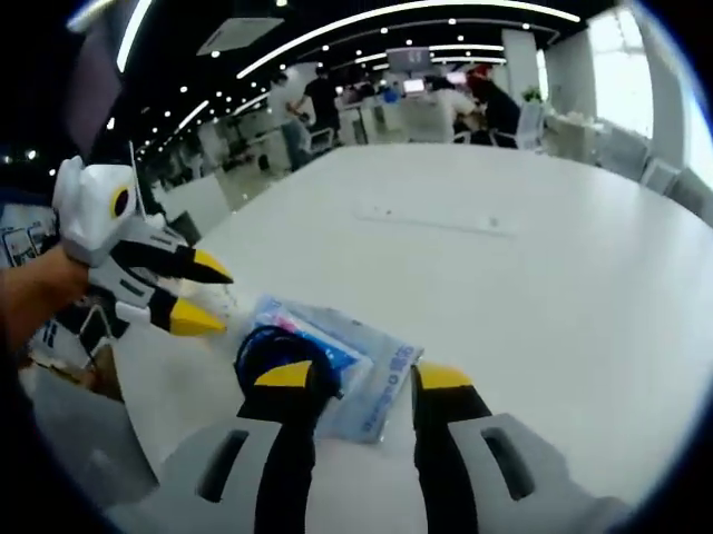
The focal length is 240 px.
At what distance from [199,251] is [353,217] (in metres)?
0.317

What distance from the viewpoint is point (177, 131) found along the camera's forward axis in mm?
3460

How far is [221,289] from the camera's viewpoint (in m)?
0.288

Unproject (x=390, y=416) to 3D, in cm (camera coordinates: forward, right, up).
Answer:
(18.0, 2.7, -13.9)

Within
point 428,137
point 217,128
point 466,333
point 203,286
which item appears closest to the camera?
point 466,333

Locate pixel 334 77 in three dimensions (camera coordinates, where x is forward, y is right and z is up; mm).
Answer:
(2555, -365, 2610)

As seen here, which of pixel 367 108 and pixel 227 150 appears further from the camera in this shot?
pixel 227 150

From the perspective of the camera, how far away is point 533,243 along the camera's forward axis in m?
0.304

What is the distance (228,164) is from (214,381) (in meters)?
5.689

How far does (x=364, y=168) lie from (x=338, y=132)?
2.541 m

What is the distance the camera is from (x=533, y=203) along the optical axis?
15.36 inches

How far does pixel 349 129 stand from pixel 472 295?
11.700ft

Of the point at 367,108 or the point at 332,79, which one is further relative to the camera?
the point at 367,108

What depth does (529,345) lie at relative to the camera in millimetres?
192

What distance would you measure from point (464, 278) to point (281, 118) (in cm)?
351.0

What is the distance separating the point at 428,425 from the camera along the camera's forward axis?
0.219ft

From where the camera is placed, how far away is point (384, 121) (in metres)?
3.635

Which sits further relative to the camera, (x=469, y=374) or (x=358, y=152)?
(x=358, y=152)

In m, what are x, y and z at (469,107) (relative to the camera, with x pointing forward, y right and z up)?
(1.618, 0.973, 1.396)

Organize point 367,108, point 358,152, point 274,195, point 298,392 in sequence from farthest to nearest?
point 367,108, point 358,152, point 274,195, point 298,392

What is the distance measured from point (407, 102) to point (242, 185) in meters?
3.452

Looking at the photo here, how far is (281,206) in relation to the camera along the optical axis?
61.0 centimetres

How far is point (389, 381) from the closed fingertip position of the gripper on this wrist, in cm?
8.8

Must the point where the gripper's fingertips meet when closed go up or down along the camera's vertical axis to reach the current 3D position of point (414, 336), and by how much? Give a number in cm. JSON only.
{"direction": "down", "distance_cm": 2.4}

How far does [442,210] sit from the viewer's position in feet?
1.393

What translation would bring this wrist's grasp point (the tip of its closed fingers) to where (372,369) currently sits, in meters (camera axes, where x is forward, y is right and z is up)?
(0.088, 0.000, -0.050)

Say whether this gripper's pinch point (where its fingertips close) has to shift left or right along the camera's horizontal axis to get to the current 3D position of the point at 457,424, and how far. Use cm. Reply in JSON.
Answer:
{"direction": "right", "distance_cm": 1.9}
